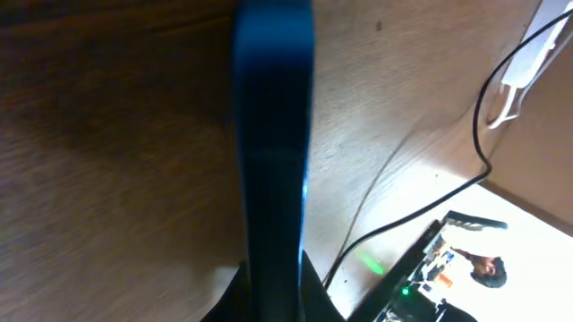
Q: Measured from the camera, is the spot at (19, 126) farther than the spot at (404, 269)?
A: no
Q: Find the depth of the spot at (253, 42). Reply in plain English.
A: The camera is 7.2 centimetres from the spot at (253, 42).
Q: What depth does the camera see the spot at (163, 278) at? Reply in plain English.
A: Close to 11.6 centimetres.
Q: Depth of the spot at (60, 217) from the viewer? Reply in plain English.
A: 7.7 centimetres from the camera.
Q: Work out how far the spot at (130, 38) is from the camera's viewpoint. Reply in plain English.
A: Looks like 6.8 centimetres.
